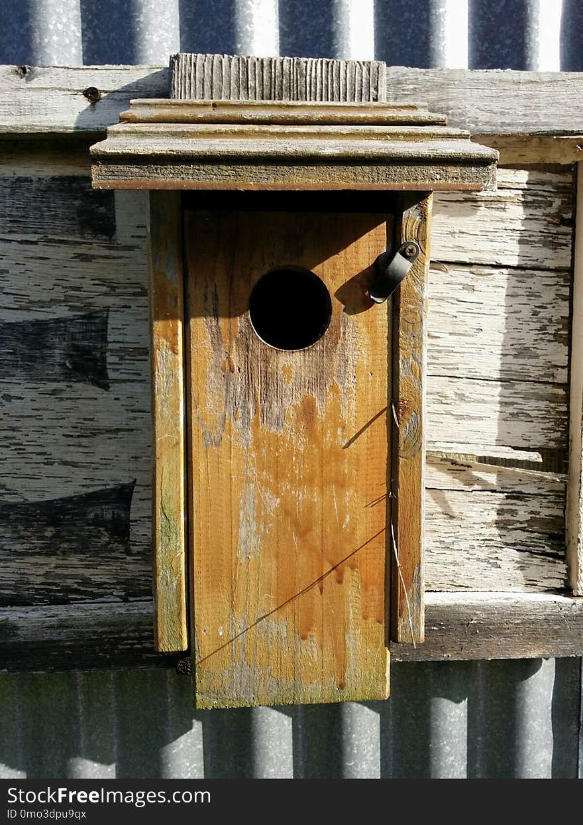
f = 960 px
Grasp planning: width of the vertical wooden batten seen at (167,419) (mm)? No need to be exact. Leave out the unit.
20
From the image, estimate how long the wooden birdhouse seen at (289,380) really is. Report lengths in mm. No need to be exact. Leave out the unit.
414
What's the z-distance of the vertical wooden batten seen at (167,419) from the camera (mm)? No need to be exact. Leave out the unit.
661
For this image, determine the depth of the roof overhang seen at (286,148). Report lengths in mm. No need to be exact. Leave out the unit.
585
